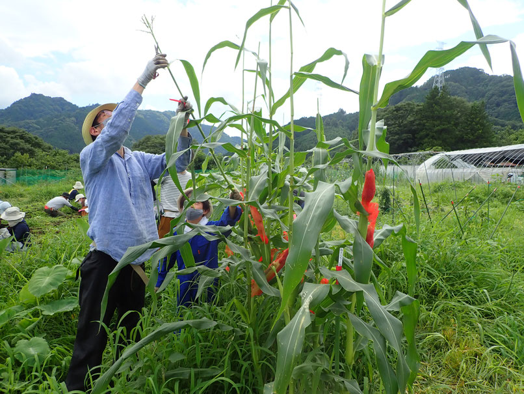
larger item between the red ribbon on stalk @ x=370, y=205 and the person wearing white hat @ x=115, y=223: the person wearing white hat
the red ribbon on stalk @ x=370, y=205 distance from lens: 1.46 metres
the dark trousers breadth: 0.34 metres
